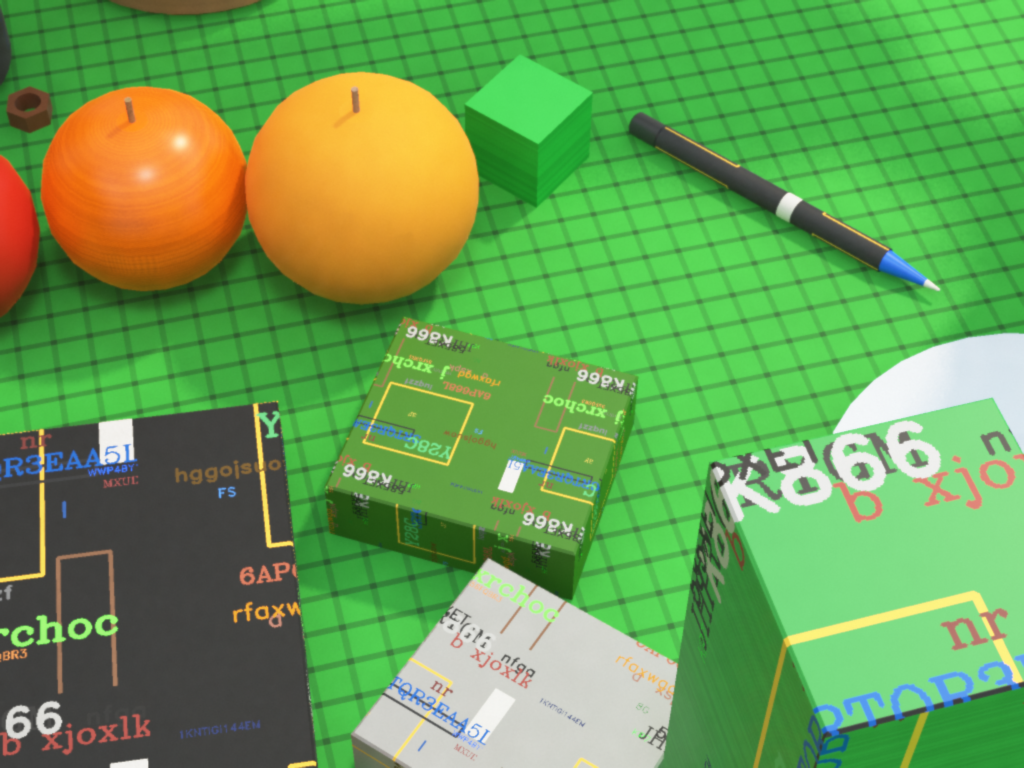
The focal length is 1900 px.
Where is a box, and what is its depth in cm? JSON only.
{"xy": [483, 455], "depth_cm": 63.0}
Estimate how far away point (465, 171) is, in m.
0.67
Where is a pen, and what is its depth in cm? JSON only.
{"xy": [773, 199], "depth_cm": 72.9}
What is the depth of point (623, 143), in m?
0.76
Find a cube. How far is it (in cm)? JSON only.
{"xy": [529, 129], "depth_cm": 71.4}
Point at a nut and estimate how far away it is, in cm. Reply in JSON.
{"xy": [26, 103], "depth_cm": 76.6}
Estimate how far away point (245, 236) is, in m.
0.73
